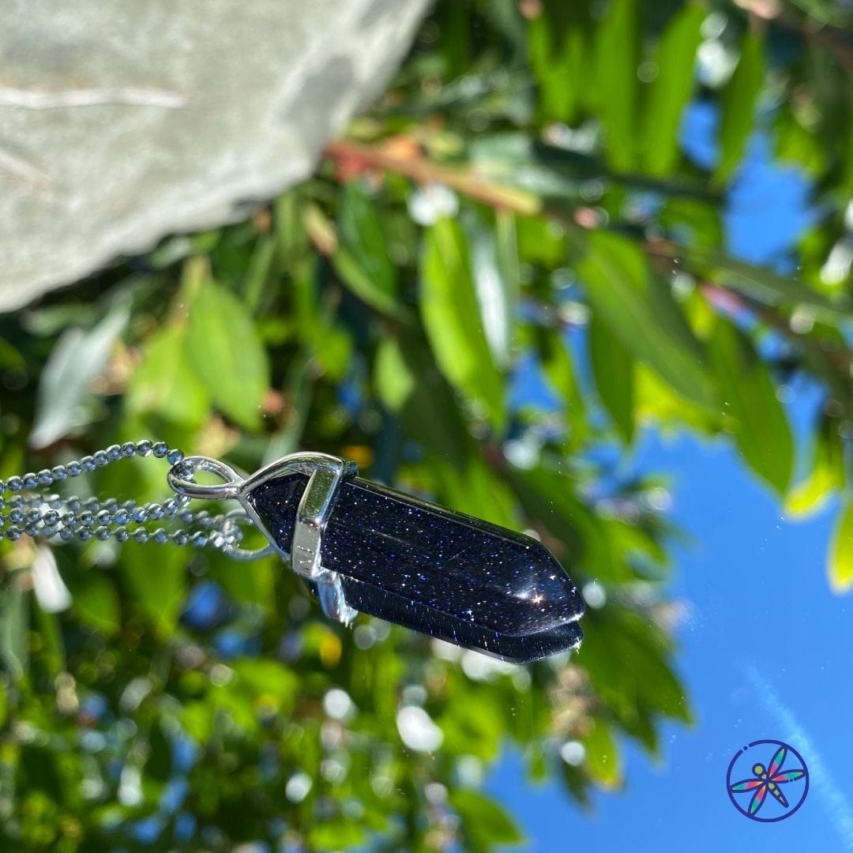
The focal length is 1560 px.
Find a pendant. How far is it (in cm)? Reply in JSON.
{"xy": [404, 555], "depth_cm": 13.2}
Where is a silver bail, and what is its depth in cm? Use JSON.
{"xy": [306, 512], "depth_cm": 13.3}
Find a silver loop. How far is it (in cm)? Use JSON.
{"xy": [201, 489], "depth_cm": 14.0}
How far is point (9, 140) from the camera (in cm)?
17.2
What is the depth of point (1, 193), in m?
0.17
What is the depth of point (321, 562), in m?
0.13
